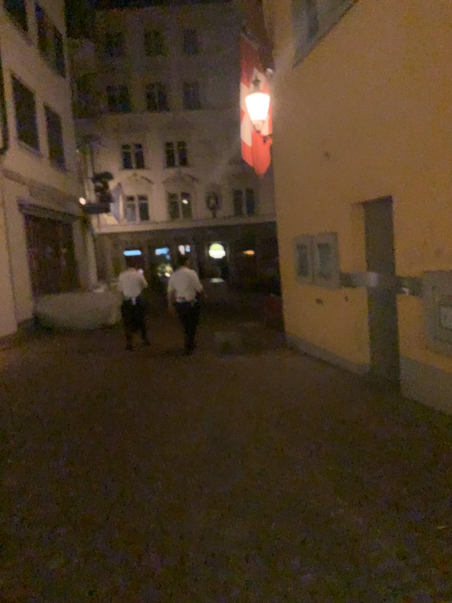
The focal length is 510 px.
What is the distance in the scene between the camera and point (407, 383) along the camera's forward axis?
15.7ft

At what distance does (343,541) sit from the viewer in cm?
261

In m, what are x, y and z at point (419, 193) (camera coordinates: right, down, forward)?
(1.67, -0.87, 4.36)

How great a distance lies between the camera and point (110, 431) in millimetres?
4344

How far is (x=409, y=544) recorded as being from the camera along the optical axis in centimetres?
255

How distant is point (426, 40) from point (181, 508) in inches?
161

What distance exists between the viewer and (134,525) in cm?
286

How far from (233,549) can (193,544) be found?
0.70 ft

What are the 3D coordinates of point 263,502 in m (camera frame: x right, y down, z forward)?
(0.24, 1.26, 3.09)

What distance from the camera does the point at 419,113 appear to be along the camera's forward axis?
172 inches

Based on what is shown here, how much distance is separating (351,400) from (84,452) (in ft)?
8.38

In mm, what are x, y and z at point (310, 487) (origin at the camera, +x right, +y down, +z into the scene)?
(547, 1228, 3232)

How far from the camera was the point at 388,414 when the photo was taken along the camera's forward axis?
14.5 feet

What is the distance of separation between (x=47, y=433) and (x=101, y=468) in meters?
0.92

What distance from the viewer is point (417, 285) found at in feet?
14.8

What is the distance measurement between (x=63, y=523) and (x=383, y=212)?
3.72 m

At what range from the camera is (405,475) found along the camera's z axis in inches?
129
